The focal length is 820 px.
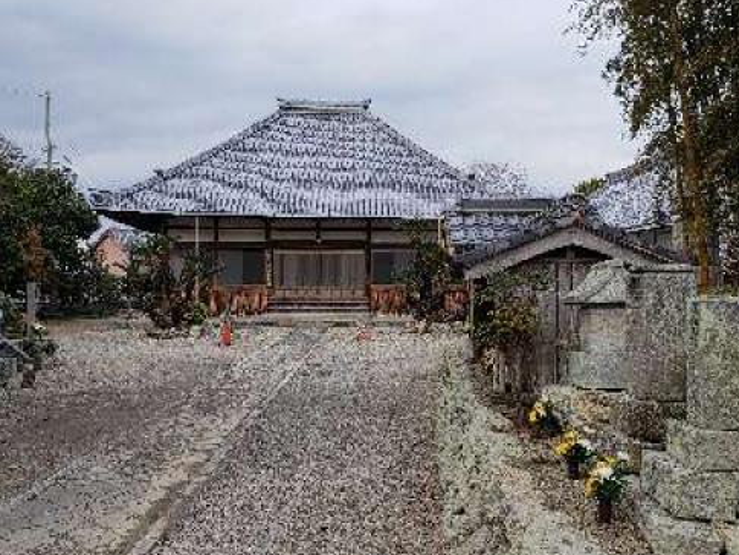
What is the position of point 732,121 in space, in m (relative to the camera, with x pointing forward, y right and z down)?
(10.32, 4.59, -1.97)

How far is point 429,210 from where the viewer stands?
81.9 ft

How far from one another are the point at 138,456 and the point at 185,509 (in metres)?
2.02

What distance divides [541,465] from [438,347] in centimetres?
1104

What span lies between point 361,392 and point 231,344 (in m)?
6.48

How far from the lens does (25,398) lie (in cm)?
1245

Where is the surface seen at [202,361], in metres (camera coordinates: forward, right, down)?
(15.73, -3.18, 1.60)

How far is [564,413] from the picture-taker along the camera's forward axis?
6.58 meters

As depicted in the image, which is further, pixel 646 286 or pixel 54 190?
pixel 54 190

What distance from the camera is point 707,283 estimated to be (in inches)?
430

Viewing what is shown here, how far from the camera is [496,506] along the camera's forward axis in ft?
16.7

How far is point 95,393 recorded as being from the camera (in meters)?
12.6

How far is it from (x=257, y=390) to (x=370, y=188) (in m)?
14.3

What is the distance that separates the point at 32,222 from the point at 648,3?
19916 mm

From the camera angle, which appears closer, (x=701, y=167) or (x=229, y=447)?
(x=229, y=447)

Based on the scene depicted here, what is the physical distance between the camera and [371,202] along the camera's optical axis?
2493cm

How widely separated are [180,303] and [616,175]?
21856 millimetres

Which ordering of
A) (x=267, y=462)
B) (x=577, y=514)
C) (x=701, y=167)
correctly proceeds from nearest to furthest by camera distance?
(x=577, y=514) < (x=267, y=462) < (x=701, y=167)

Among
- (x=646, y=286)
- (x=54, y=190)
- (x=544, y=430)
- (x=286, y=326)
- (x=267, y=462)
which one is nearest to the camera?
(x=646, y=286)

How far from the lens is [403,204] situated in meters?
24.9

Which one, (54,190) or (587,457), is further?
(54,190)

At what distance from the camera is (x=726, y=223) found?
1183cm

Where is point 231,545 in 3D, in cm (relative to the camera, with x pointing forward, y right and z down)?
(614, -103, 199)
